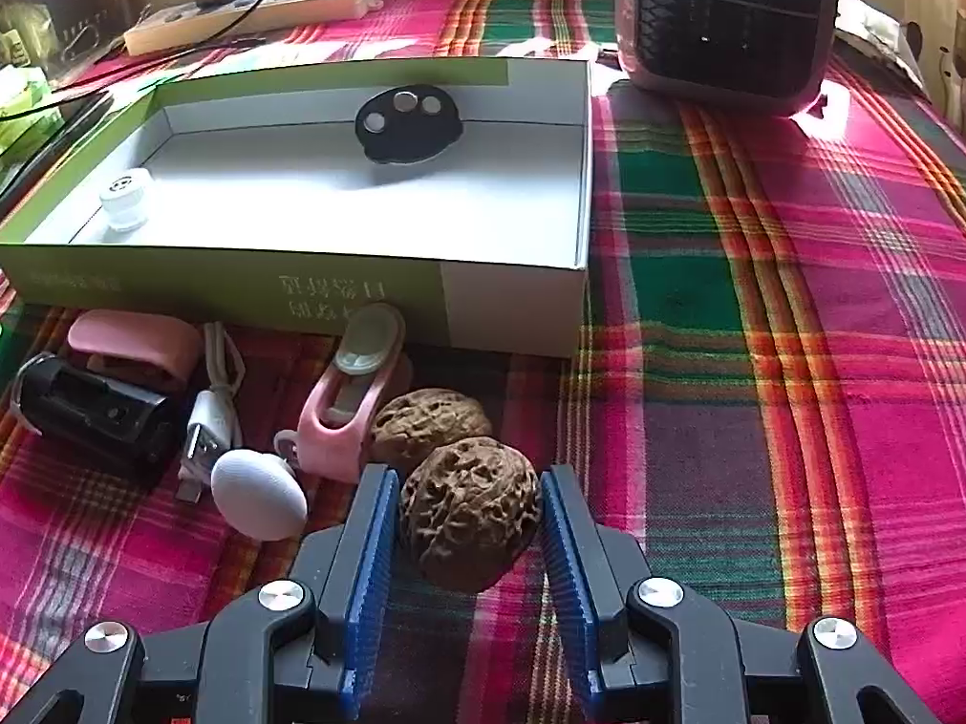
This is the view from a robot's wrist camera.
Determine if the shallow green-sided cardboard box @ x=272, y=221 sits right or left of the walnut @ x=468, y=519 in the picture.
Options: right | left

left

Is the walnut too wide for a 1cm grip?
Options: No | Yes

Yes

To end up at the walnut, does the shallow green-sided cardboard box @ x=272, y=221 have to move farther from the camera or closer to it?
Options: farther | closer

closer

